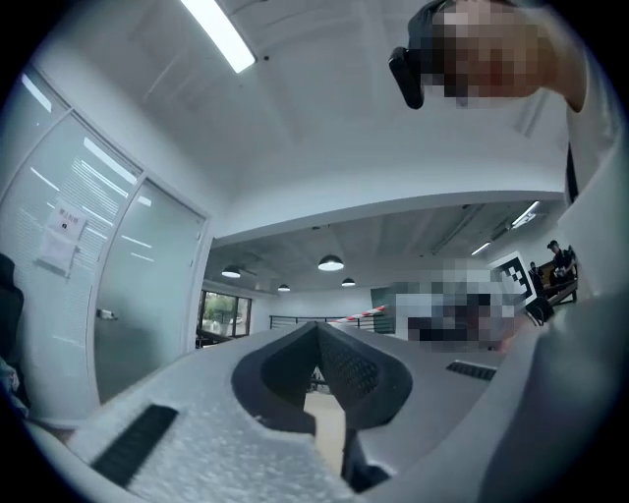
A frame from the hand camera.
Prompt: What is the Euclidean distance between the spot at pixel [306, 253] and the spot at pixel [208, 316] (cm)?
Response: Around 443.7 centimetres.

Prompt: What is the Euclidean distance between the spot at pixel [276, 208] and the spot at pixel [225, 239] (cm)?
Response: Around 83.3 centimetres.

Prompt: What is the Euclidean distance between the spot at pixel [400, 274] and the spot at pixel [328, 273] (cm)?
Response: Around 328.3 centimetres.

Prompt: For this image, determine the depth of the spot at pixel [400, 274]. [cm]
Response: The depth is 604.6 centimetres.

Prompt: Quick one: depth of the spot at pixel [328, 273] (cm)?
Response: 691.7 centimetres from the camera.

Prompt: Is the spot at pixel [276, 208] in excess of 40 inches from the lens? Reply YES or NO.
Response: YES

